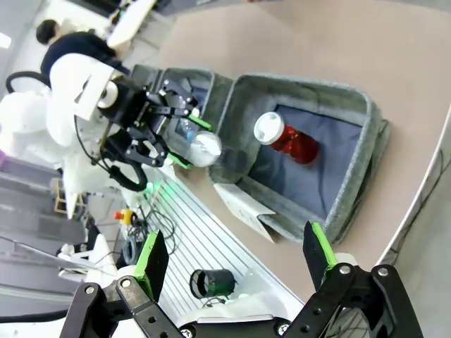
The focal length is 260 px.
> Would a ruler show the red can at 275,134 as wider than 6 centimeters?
no
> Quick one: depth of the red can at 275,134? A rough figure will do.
It's about 0.35 meters away.
